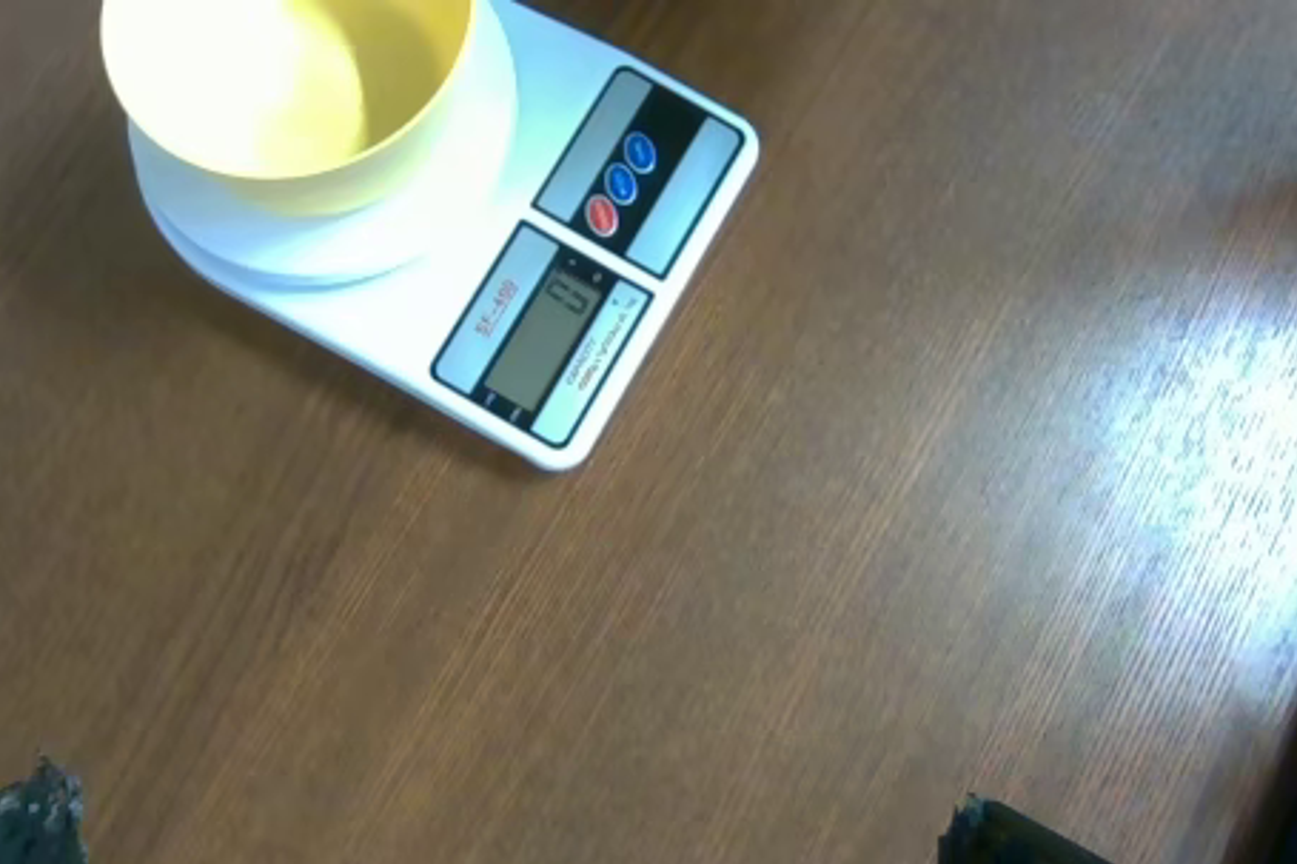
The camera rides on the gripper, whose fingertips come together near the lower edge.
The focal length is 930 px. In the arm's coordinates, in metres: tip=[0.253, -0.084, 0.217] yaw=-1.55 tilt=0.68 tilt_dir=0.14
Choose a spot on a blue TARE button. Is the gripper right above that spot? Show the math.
Blue TARE button: at (639, 146)
Where the gripper would land: (580, 758)
Gap right in the image ≈ 0.023 m
Gap up in the image ≈ 0.220 m
Image right, in the arm's axes = (cos(yaw), sin(yaw)) = (cos(-1.55), sin(-1.55)) = (0.021, -1.000)
Image up, in the arm's axes = (-sin(yaw), cos(yaw)) = (1.000, 0.021)
Move = gap right × image right + gap up × image up = 0.023 × (0.021, -1.000) + 0.220 × (1.000, 0.021) = (0.220, -0.018) m
New position = tip + move = (0.253, -0.084) + (0.220, -0.018) = (0.473, -0.102) m
Length of the move = √(0.220² + (-0.018)²) = 0.221 m
Lined up (within 0.02 m)? 0.221 ≥ 0.02, so no
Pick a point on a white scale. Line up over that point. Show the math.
White scale: at (494, 286)
Where the gripper would land: (580, 758)
Gap right in the image ≈ -0.030 m
Gap up in the image ≈ 0.164 m
Image right, in the arm's axes = (cos(yaw), sin(yaw)) = (cos(-1.55), sin(-1.55)) = (0.021, -1.000)
Image up, in the arm's axes = (-sin(yaw), cos(yaw)) = (1.000, 0.021)
Move = gap right × image right + gap up × image up = -0.030 × (0.021, -1.000) + 0.164 × (1.000, 0.021) = (0.163, 0.033) m
New position = tip + move = (0.253, -0.084) + (0.163, 0.033) = (0.416, -0.051) m
Length of the move = √(0.163² + 0.033²) = 0.166 m
Lined up before moving (within 0.02 m)? 0.166 ≥ 0.02, so no
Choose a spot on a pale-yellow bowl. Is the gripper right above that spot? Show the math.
Pale-yellow bowl: at (283, 89)
Where the gripper would land: (580, 758)
Gap right in the image ≈ -0.104 m
Gap up in the image ≈ 0.231 m
Image right, in the arm's axes = (cos(yaw), sin(yaw)) = (cos(-1.55), sin(-1.55)) = (0.021, -1.000)
Image up, in the arm's axes = (-sin(yaw), cos(yaw)) = (1.000, 0.021)
Move = gap right × image right + gap up × image up = -0.104 × (0.021, -1.000) + 0.231 × (1.000, 0.021) = (0.229, 0.109) m
New position = tip + move = (0.253, -0.084) + (0.229, 0.109) = (0.482, 0.025) m
Length of the move = √(0.229² + 0.109²) = 0.254 m
Lined up (within 0.02 m)? 0.254 ≥ 0.02, so no
